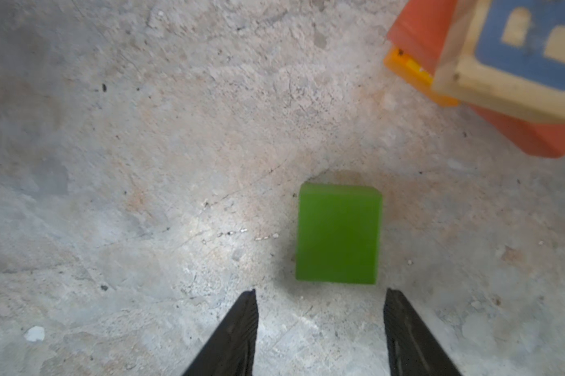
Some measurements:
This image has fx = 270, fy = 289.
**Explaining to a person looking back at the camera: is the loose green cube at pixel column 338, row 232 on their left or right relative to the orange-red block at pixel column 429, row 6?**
right

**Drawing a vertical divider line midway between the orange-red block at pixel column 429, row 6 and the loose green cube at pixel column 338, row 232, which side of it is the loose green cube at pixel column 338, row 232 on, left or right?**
left

